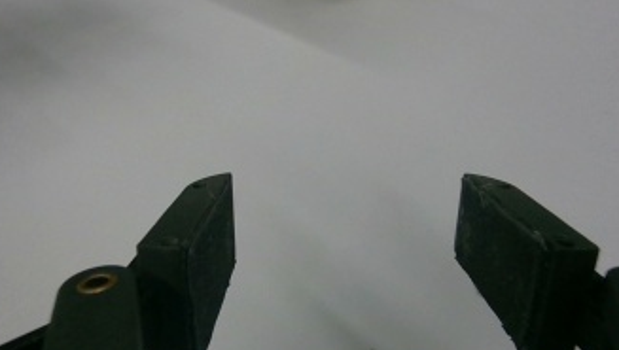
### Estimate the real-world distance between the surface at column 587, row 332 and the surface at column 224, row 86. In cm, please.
20.5

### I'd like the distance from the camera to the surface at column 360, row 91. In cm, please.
21.8

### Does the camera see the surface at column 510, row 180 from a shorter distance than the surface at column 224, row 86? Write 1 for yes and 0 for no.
1

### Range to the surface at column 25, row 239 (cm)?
18.6

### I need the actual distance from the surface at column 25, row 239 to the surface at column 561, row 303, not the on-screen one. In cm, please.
20.9

